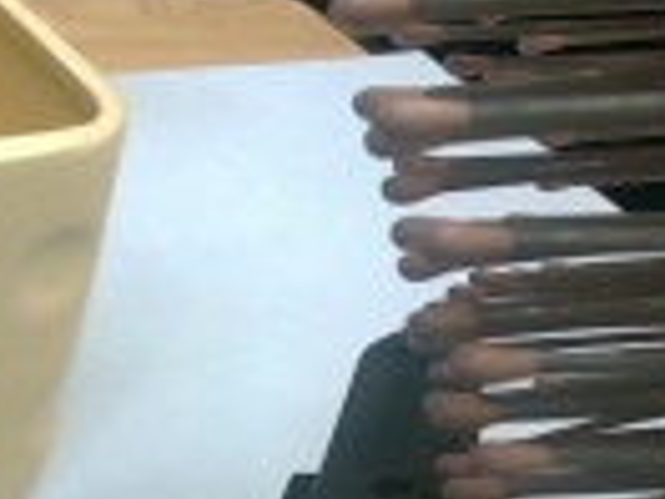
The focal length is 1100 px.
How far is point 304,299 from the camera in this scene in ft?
1.27

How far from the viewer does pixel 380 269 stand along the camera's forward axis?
41.8 centimetres

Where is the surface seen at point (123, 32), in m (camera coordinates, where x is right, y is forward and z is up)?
(-0.093, 0.542, 0.098)

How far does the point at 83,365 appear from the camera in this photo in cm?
32.8

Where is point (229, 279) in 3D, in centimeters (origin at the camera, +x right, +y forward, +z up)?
(-3.4, 38.4, -1.1)

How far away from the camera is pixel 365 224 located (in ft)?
1.44

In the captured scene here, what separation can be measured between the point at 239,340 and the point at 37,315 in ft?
0.43

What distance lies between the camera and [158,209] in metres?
0.40

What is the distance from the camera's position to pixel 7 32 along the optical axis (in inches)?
9.78

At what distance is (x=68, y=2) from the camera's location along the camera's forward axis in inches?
21.53

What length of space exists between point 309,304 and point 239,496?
9.7cm

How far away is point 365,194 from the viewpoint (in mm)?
459

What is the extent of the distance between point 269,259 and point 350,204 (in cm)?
6.0

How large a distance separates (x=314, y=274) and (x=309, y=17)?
0.866ft

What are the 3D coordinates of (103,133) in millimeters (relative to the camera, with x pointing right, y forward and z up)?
(-42, 220, 21)

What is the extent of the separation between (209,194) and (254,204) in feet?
0.06

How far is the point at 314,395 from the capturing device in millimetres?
348
